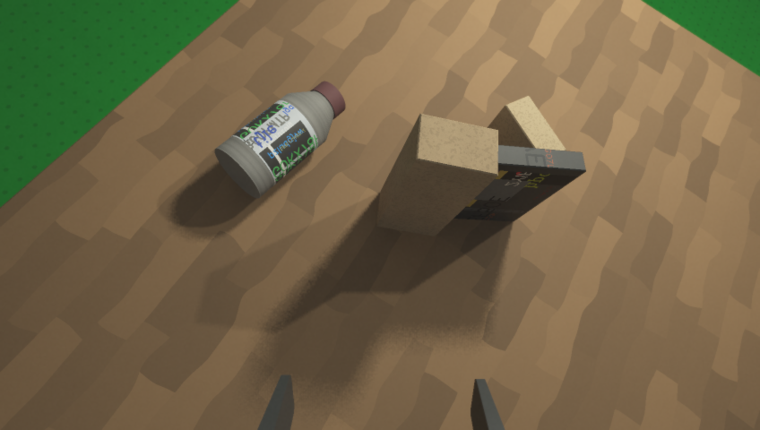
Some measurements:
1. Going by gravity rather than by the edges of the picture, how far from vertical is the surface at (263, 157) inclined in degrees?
62°
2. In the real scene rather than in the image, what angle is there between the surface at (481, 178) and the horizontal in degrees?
90°
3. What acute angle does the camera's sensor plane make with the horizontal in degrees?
23°
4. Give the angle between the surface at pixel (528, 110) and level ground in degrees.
0°
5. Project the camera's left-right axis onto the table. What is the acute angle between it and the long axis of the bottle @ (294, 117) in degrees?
49°
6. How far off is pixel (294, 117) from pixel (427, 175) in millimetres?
123 mm
